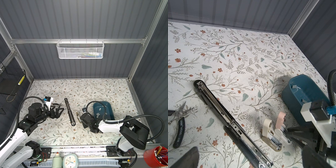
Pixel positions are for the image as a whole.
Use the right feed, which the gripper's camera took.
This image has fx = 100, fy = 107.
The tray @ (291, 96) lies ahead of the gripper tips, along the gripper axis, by 10.1in.
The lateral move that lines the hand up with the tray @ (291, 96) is 5.8in to the right.
